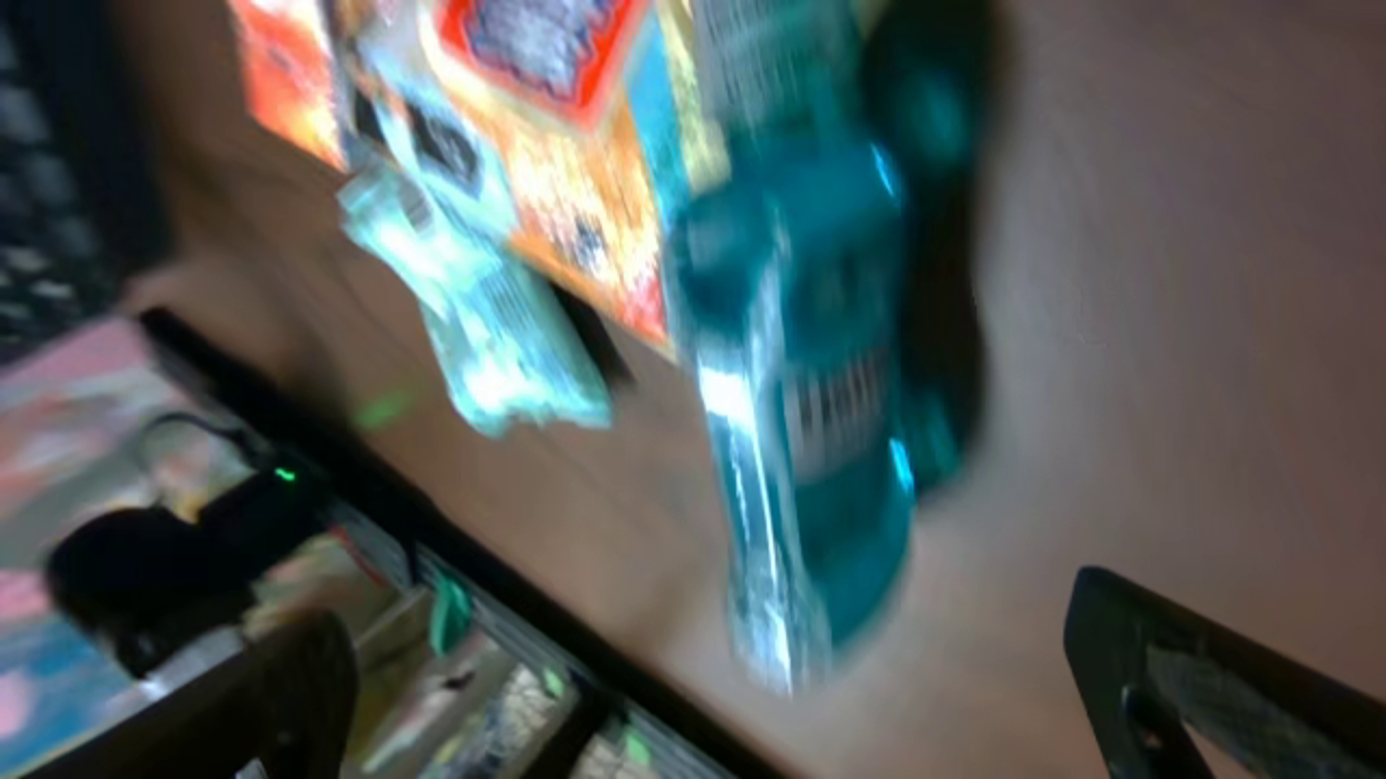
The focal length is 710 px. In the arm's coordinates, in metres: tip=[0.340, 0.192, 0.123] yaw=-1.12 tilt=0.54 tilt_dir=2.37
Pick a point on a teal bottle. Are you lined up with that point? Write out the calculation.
Teal bottle: pixel (806, 412)
Where the gripper would land: (897, 328)
Error right in the image ≈ -0.011 m
Error up in the image ≈ -0.011 m
Image right, in the arm's axes = (cos(yaw), sin(yaw)) = (cos(-1.12), sin(-1.12)) = (0.436, -0.900)
Image up, in the arm's axes = (-sin(yaw), cos(yaw)) = (0.900, 0.436)
Move = error right * image right + error up * image up = -0.011 * (0.436, -0.900) + (-0.011) * (0.900, 0.436) = (-0.015, 0.005) m
Goal = tip + move = (0.340, 0.192) + (-0.015, 0.005) = (0.325, 0.197) m
Distance to move = sqrt((-0.015)^2 + 0.005^2) = 0.016 m
Lined up (within 0.02 m)? 0.016 < 0.02, so yes
